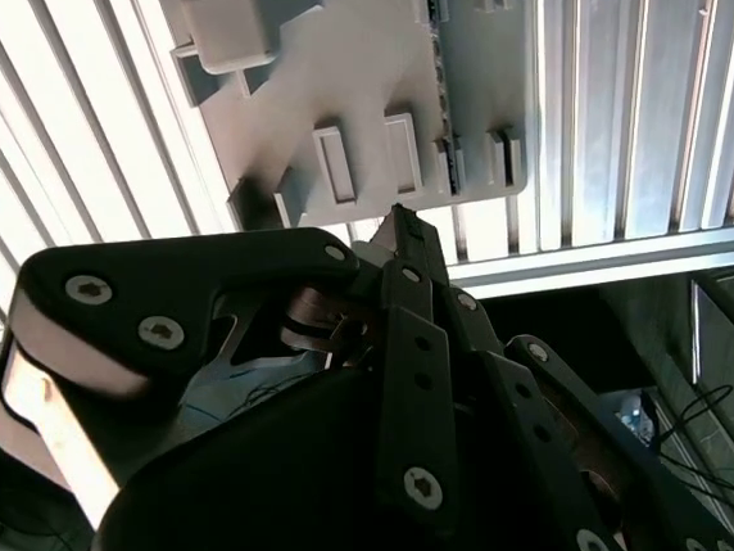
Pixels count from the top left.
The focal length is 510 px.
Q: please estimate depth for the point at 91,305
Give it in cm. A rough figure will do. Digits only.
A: 8
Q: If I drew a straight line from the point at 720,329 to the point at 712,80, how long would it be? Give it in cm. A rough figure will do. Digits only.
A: 112
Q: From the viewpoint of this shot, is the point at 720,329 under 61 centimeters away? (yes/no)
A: no
